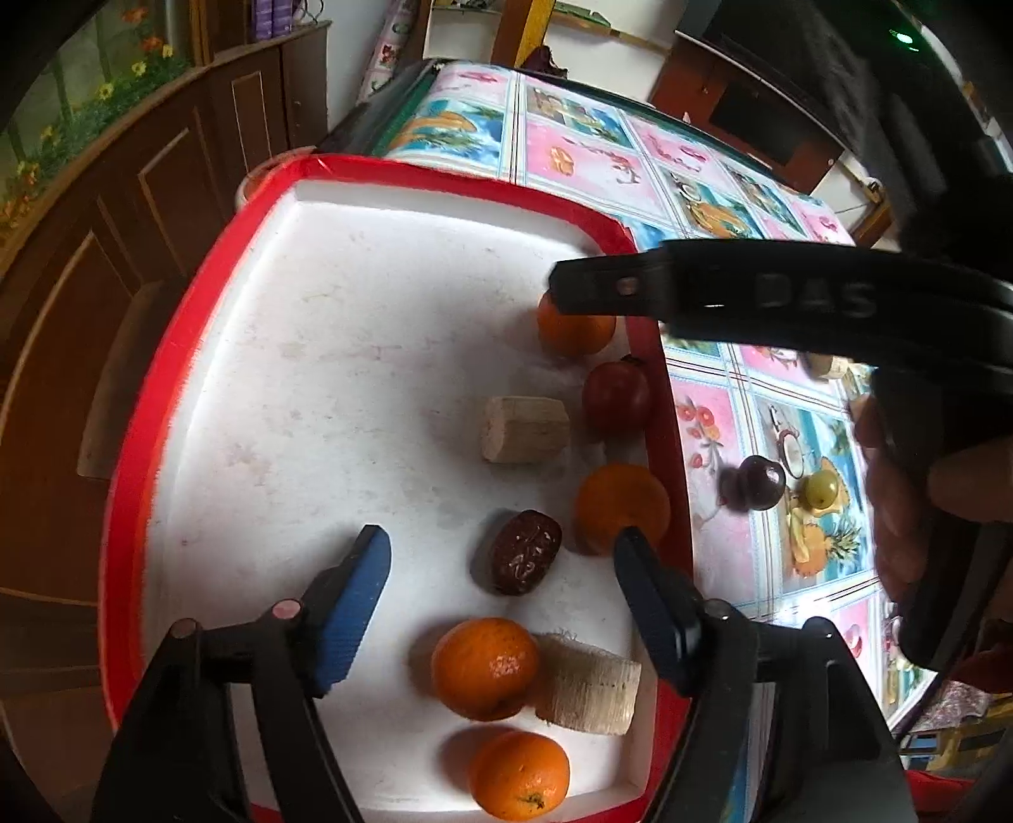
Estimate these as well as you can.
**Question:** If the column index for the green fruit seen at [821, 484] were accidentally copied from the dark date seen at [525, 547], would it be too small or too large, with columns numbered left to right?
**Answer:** Too small

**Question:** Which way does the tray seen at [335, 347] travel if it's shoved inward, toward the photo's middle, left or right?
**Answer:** Right

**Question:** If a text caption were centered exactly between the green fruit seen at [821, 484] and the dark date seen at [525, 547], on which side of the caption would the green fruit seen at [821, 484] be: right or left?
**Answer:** Right

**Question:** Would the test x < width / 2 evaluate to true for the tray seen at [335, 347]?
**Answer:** Yes

